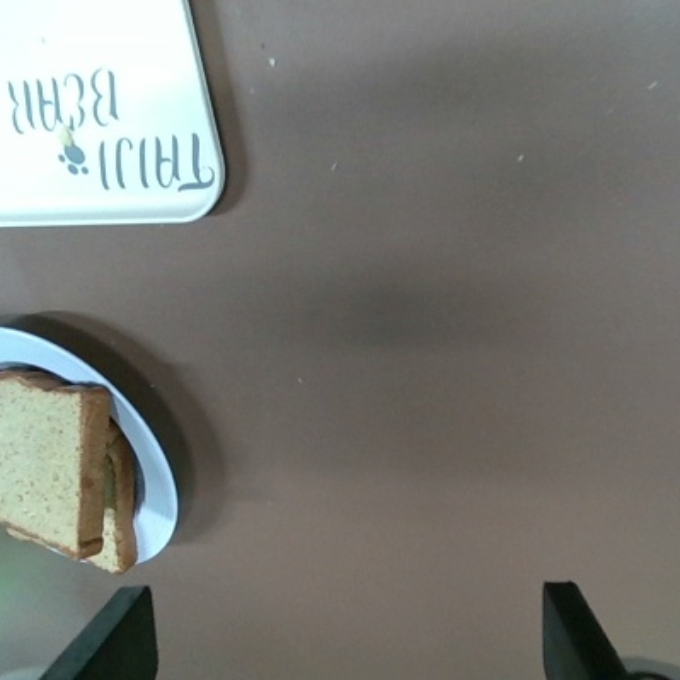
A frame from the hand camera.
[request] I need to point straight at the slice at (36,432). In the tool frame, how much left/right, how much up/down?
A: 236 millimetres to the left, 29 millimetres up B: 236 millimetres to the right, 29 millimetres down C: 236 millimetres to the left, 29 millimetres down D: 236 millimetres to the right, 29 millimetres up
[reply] C
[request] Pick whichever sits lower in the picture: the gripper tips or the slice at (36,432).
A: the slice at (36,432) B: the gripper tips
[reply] B
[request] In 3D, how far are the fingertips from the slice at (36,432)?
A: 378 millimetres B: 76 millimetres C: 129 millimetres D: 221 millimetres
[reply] A
